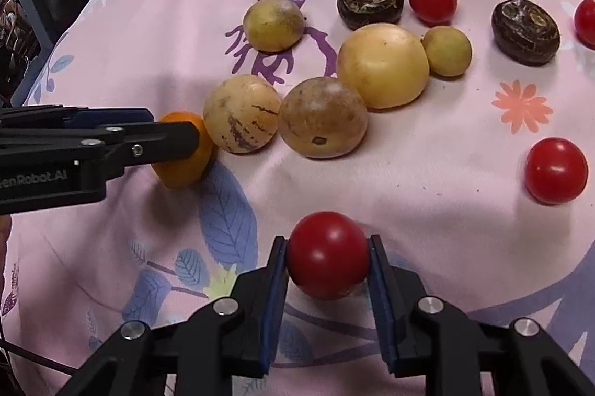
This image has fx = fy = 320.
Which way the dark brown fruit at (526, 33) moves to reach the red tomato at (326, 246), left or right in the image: left.
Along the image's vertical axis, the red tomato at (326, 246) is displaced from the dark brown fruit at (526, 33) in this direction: down.
